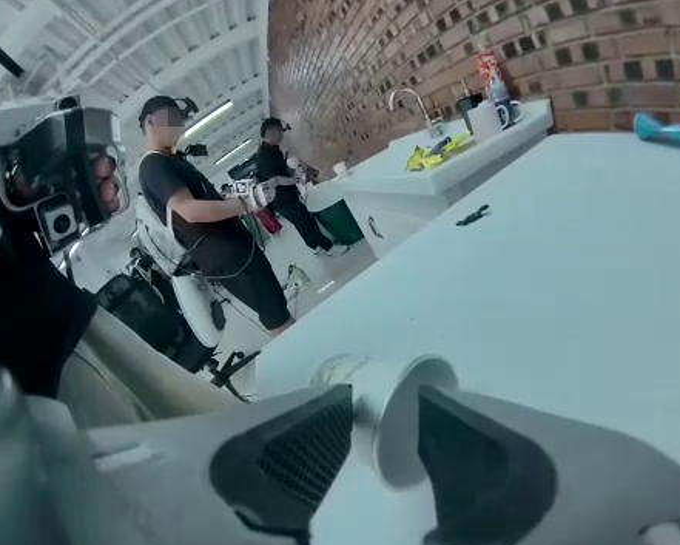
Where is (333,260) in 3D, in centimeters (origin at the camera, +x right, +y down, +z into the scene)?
(-6.7, -12.9, 246.3)

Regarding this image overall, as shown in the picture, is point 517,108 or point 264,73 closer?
point 517,108

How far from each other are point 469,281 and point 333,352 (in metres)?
0.17

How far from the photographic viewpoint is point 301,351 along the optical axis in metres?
0.29

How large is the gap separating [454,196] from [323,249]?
2.29 metres

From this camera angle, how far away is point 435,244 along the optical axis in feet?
1.00

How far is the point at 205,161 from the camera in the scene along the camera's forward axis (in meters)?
4.21

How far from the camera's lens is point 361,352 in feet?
0.77

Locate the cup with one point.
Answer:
[355, 377]

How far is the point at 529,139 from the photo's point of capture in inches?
16.85

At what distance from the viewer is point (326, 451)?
88 millimetres

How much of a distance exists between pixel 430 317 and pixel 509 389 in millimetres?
102

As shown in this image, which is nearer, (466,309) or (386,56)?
(466,309)

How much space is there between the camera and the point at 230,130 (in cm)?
406.5

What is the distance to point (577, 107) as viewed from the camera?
330mm

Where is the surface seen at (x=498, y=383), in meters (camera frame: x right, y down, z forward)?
(0.107, 0.079, 0.129)

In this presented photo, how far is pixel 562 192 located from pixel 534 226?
0.09 meters
